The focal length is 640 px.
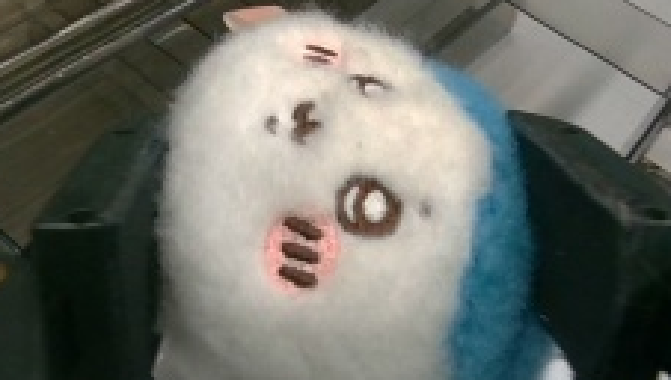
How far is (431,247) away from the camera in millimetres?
89

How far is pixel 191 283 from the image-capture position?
3.45 inches

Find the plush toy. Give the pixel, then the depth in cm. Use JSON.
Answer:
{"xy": [331, 247], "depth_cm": 8.7}

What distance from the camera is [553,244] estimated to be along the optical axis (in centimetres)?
9.1

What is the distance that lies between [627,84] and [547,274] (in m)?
0.21

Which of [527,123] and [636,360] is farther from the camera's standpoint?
[527,123]

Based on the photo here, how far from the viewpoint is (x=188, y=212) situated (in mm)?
89

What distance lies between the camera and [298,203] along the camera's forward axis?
88mm

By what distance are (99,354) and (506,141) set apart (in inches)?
2.58

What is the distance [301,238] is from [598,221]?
0.124ft

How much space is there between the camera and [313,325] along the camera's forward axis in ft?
0.28

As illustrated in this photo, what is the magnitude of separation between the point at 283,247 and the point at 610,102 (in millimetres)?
215

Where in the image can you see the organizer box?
(48, 10)

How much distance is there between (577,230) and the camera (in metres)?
0.09

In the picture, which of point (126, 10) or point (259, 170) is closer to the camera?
point (259, 170)

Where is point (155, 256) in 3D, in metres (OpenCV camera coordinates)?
(-0.025, 0.009, 0.089)

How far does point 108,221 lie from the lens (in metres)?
0.07

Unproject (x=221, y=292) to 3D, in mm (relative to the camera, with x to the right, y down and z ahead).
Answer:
(-16, 14, 87)
